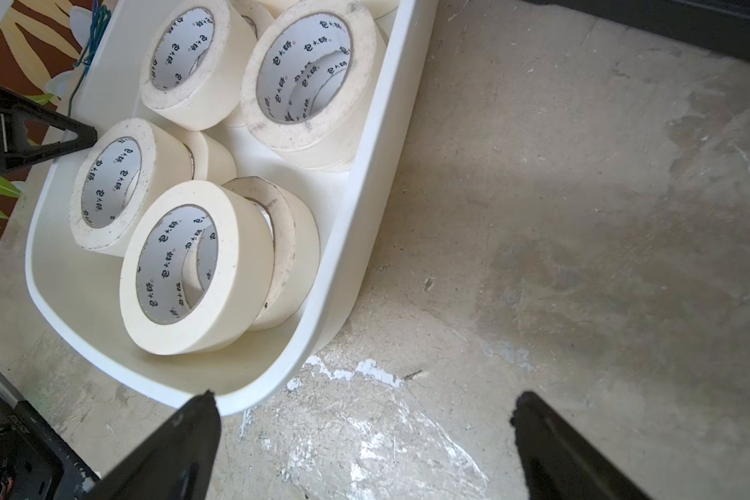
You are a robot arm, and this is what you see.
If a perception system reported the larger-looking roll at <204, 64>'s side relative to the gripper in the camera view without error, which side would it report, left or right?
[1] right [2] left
2
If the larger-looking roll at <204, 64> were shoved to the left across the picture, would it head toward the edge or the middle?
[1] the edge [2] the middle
1
